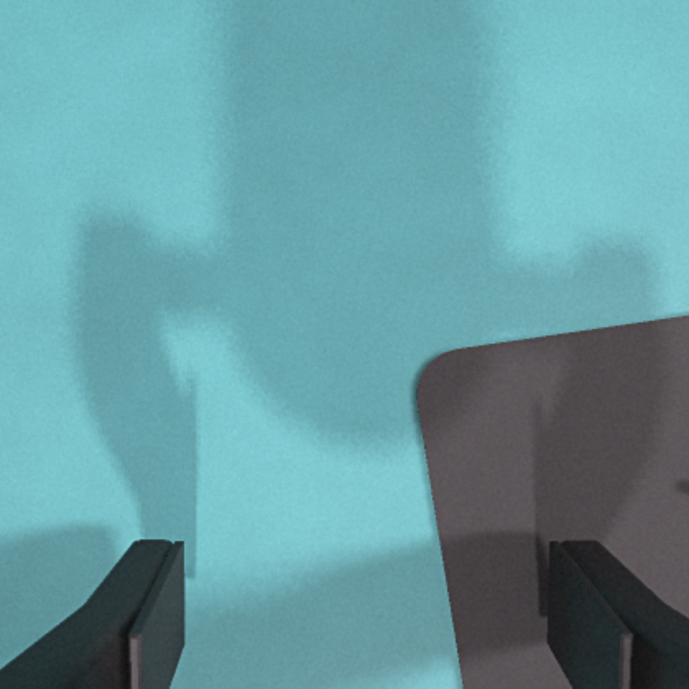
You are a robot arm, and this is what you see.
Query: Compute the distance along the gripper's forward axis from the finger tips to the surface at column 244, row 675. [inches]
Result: 0.3 inches
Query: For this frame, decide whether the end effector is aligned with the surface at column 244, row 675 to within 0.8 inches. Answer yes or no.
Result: no
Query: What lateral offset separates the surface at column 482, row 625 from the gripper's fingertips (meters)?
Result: right 0.027 meters
